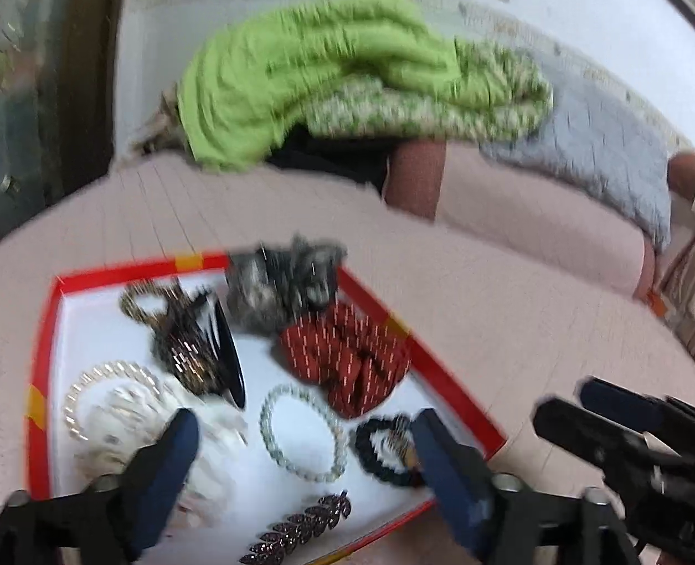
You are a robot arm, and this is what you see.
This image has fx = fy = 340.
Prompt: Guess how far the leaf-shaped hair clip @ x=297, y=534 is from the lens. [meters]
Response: Approximately 0.128 meters

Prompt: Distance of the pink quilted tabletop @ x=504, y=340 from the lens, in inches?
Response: Approximately 13.8 inches

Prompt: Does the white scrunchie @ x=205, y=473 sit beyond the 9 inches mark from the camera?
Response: No

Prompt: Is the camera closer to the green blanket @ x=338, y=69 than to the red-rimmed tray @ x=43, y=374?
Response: No

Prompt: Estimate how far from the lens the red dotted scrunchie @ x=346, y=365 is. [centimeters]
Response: Approximately 20.5 centimeters

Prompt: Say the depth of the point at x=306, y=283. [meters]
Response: Approximately 0.262 meters

